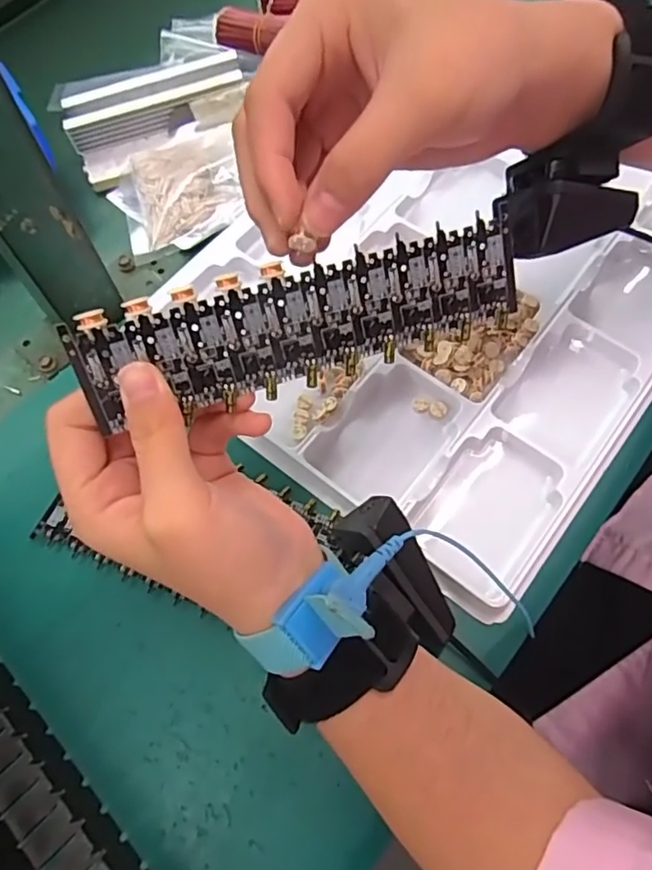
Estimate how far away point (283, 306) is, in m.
0.21
